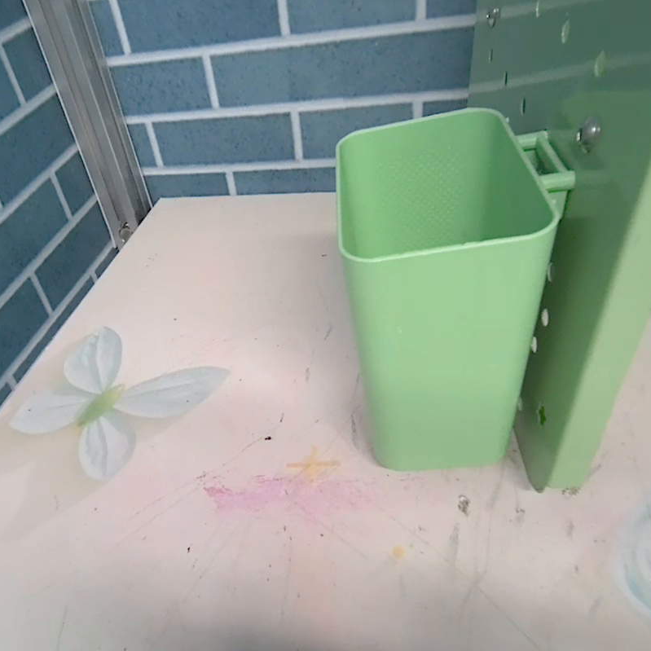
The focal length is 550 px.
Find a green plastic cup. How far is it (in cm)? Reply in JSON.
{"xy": [452, 349], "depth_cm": 18.2}
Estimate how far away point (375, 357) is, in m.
0.189
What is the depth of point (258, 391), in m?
0.291
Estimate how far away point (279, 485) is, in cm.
24.3
